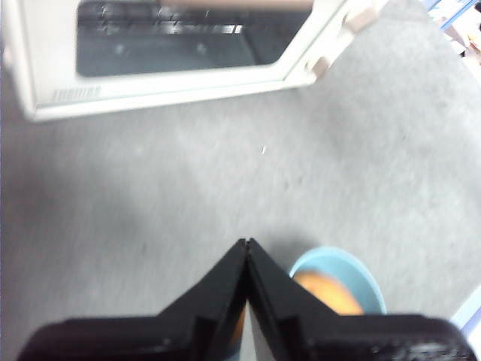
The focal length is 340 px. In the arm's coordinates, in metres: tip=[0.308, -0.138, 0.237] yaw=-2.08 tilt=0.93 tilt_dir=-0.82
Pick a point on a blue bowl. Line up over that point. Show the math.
Blue bowl: pixel (329, 261)
Where the gripper would land: (151, 331)
Error right in the picture ≈ 0.171 m
Error up in the picture ≈ 0.070 m
Picture right, in the arm's axes = (cos(yaw), sin(yaw)) = (cos(-2.08), sin(-2.08)) = (-0.487, -0.873)
Picture up, in the arm's axes = (-sin(yaw), cos(yaw)) = (0.873, -0.487)
Move = error right × picture right + error up × picture up = 0.171 × (-0.487, -0.873) + 0.070 × (0.873, -0.487) = (-0.022, -0.183) m
Target = tip + move = (0.308, -0.138) + (-0.022, -0.183) = (0.286, -0.321) m
Length of the move = √((-0.022)² + (-0.183)²) = 0.184 m
Already lined up (within 0.02 m)? 0.184 ≥ 0.02, so no
